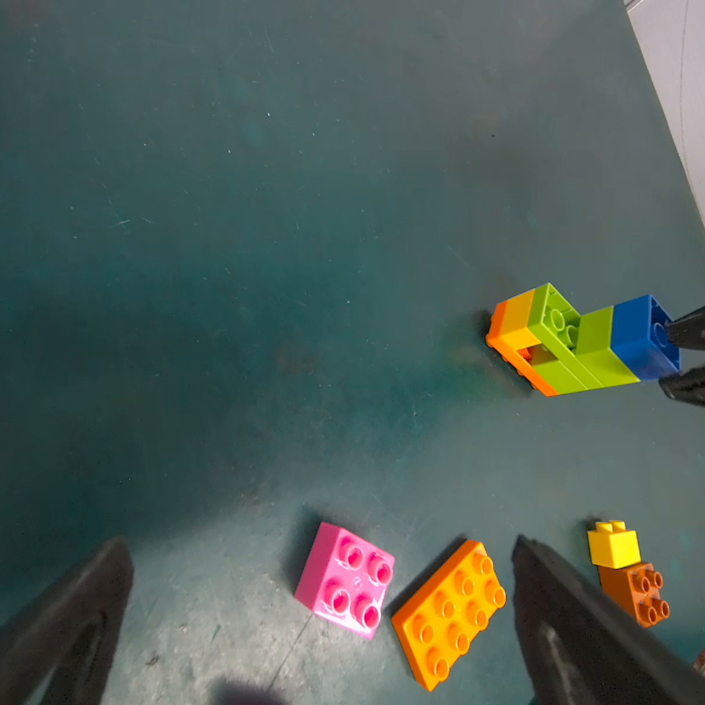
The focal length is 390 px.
### Does a band rising from the image's bottom edge touch the lime green brick at 596,356 before it touches the magenta square?
A: no
B: yes
A: no

### Reading the image from its right edge, does the lime green brick at 596,356 come later than the magenta square?
A: yes
B: no
B: no

### To set a sponge in the same half of the image as the blue brick at 638,339, should the robot put it in the right or left half?
A: left
B: right
B: right

### If the arm slides the magenta square to the right in the image, does that move it away from or toward the blue brick at 638,339?
A: away from
B: toward
B: toward

